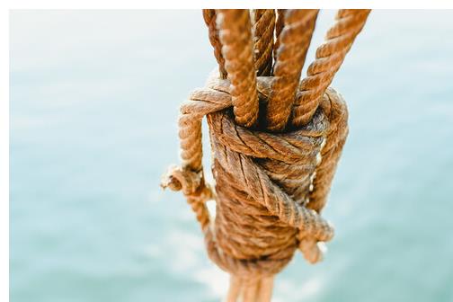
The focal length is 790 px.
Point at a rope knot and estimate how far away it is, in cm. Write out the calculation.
Pixel: (260, 180)
Opposite edges: (227, 81), (281, 268)
Apparent size = sqrt((281 - 227)^2 + (268 - 81)^2) = 195 px
True size ≈ 17.0 cm
Distance from the camera = focal length * true size / apparent size = 790 * 17.0 / 195 = 68.9 cm
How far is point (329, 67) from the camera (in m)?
0.604
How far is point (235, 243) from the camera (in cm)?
75.4
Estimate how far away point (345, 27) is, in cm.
58.1
